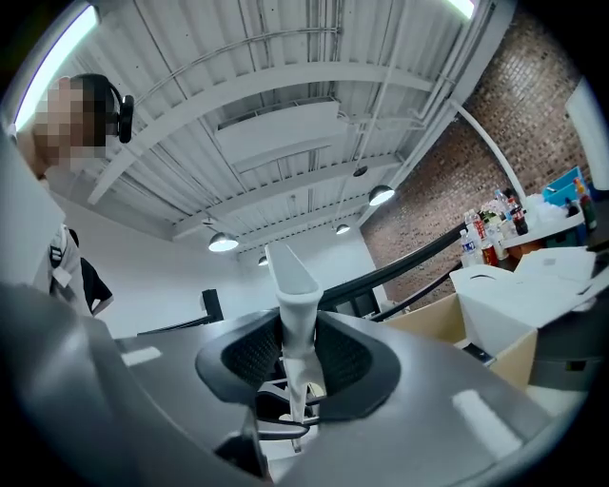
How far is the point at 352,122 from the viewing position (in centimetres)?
158.7

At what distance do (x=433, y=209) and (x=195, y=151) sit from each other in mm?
4535

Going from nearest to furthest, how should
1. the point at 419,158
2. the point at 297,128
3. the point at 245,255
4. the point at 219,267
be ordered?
the point at 297,128 → the point at 419,158 → the point at 219,267 → the point at 245,255

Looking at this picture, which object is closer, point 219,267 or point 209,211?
point 209,211

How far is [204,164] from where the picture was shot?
1.78m

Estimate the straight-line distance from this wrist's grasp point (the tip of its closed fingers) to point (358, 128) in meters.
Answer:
2.46

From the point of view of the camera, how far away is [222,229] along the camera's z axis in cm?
377.8

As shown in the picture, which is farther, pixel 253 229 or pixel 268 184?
pixel 253 229

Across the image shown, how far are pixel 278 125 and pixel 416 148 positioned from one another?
111.73 inches

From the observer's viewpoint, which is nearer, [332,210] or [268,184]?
[268,184]

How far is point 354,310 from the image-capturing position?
18.637ft

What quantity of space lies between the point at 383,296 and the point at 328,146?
20.965 ft

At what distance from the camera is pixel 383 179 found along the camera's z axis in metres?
3.89

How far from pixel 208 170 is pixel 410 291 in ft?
20.45

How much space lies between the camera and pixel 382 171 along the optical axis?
11.763 ft

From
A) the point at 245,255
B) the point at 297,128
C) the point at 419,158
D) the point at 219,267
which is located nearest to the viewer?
the point at 297,128

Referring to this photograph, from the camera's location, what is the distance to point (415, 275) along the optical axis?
3624mm

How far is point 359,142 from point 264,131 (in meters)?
1.93

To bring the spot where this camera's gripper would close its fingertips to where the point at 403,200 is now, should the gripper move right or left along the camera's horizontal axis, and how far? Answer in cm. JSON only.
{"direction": "right", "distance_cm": 278.1}

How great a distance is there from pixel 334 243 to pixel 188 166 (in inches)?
218.78

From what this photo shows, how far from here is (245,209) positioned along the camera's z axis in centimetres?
280.0

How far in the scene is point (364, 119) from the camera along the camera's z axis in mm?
1604

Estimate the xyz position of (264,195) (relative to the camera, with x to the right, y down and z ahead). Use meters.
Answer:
(-0.724, -0.868, 2.701)

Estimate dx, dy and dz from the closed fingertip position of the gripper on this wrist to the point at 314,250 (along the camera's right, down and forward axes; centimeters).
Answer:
(58.1, 41.5, 593.2)

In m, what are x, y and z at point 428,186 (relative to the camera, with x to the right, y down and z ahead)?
(2.779, -1.149, 2.406)

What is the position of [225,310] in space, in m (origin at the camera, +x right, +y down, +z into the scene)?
(-2.276, 2.161, 3.813)

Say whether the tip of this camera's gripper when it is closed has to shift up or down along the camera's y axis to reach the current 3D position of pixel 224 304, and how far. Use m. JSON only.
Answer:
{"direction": "down", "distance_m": 1.938}
